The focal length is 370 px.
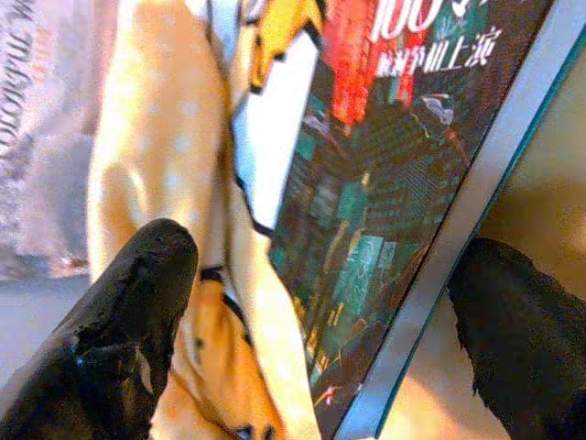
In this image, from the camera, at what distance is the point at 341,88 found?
138 millimetres

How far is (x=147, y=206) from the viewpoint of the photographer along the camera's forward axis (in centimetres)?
23.2

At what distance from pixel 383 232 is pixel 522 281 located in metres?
0.039

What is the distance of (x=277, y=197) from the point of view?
7.71 inches

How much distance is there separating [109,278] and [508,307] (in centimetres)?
7.9

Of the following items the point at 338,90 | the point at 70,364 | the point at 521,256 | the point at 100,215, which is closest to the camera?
the point at 70,364

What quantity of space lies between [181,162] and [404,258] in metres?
0.189

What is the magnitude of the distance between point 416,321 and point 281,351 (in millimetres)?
117

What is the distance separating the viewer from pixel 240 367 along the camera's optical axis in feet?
0.795

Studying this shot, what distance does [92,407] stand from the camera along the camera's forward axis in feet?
0.185

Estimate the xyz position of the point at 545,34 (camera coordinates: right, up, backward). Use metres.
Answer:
(0.043, 0.032, -0.065)

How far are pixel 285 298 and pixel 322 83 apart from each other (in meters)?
0.104

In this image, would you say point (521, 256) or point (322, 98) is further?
point (322, 98)

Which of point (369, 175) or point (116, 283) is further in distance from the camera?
point (369, 175)

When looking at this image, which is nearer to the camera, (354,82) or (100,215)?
(354,82)

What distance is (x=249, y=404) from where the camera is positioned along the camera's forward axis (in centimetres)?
23.2

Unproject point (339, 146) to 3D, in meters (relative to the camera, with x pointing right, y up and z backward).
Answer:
(0.017, 0.027, -0.139)

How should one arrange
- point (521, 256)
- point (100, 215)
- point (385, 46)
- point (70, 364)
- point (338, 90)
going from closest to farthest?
point (70, 364) < point (521, 256) < point (385, 46) < point (338, 90) < point (100, 215)

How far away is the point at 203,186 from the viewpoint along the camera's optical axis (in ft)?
0.828

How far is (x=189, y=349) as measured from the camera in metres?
0.241

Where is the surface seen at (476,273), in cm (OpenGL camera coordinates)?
(4.0, -1.2, -8.2)

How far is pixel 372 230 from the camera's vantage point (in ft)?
0.375

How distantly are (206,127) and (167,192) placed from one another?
0.057 metres
